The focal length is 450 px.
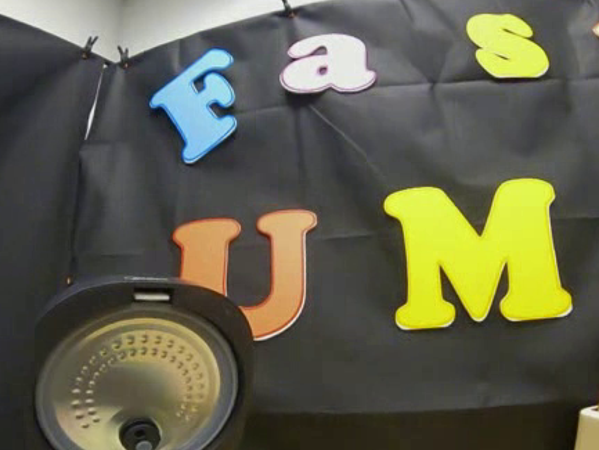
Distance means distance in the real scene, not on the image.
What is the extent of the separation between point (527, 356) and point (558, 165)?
405 mm

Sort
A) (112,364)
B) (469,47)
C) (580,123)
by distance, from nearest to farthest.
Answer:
(112,364) → (580,123) → (469,47)

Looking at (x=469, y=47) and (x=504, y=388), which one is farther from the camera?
(x=469, y=47)

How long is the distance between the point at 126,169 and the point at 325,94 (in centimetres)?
52.8

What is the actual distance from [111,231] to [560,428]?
1065mm

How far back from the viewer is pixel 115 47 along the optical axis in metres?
1.260

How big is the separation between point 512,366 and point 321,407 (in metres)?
0.357

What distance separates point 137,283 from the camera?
0.324 meters

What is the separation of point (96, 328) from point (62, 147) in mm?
926

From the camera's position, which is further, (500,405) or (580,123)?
(580,123)

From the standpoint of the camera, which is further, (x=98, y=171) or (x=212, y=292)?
(x=98, y=171)

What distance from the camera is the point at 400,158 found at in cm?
84.5

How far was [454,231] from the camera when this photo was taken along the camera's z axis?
0.765m

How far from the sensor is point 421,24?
93.7cm

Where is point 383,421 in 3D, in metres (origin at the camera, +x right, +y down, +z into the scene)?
(0.161, 0.382, 0.691)

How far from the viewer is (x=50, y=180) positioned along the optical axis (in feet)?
3.231

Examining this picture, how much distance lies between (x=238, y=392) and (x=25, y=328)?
2.286 feet

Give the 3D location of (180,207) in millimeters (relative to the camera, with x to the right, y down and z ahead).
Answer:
(-269, -52, 979)

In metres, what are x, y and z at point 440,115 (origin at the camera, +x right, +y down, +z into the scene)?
(0.289, -0.261, 0.846)

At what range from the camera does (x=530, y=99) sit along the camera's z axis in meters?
0.793

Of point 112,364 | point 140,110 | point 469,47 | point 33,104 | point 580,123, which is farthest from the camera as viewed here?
point 140,110

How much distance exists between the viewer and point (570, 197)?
2.351 feet

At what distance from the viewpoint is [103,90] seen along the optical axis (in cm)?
117.4
